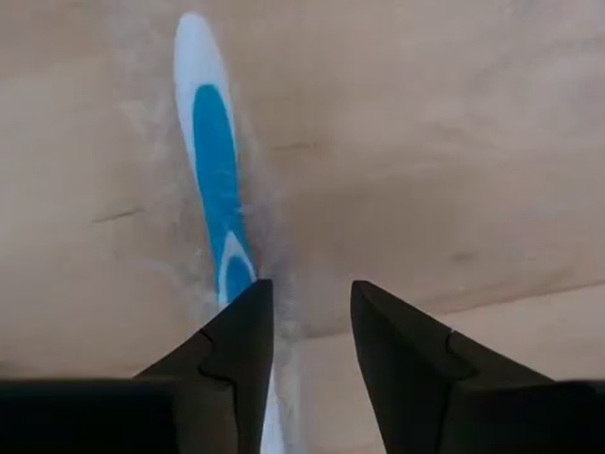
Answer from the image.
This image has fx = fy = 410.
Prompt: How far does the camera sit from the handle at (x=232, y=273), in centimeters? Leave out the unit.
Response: 12.5

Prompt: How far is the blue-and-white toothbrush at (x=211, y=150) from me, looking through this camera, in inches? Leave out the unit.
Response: 4.4

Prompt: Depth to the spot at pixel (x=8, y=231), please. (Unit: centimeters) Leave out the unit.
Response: 11.6

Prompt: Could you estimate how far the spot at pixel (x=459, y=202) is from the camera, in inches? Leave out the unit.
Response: 4.8

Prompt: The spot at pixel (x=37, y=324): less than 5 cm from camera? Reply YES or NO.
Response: NO

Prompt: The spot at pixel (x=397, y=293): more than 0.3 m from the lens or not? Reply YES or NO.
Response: NO

